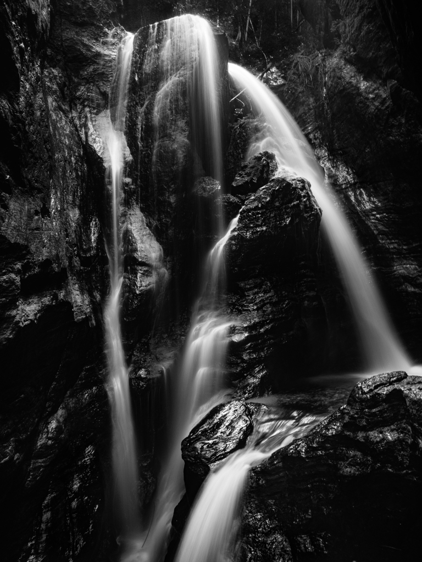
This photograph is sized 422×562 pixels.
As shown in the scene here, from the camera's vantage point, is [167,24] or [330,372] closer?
[330,372]

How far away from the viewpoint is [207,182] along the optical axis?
872cm

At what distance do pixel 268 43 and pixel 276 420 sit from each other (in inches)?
546

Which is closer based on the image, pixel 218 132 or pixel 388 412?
pixel 388 412

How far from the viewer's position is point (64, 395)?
575 centimetres

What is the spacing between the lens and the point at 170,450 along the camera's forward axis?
247 inches

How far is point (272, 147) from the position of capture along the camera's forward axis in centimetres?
998

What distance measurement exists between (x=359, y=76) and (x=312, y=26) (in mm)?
4141

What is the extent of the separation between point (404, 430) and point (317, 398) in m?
2.15

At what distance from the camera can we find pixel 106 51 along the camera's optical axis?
33.9 feet

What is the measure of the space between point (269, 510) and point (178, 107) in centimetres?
902

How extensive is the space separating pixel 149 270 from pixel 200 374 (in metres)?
2.51

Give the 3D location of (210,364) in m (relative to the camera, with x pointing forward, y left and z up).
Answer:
(6.68, 0.01, -1.64)

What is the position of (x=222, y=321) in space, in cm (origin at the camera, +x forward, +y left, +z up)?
(725, -24, -87)

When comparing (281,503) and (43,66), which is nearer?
(281,503)

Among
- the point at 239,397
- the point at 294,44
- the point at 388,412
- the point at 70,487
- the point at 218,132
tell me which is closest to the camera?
the point at 388,412

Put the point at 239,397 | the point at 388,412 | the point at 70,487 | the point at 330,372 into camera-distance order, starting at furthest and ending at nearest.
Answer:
the point at 330,372, the point at 239,397, the point at 70,487, the point at 388,412

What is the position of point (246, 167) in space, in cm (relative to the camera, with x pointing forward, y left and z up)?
(890, -94, 297)

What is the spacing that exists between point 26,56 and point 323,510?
9277mm

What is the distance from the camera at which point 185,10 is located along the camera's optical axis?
1352cm

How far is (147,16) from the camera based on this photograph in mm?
12781

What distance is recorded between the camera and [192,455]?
4957 millimetres

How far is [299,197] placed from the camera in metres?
7.58
